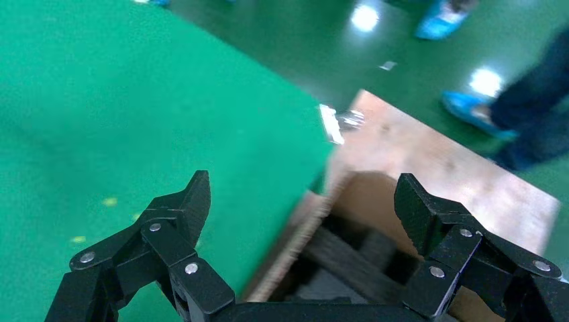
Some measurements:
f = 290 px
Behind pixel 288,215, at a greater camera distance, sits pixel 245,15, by 0.183 metres.
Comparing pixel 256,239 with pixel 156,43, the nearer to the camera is pixel 256,239.
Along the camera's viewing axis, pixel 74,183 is 0.487 metres out.
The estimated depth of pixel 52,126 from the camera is 0.512 metres.
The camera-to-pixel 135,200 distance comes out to 0.480 metres.
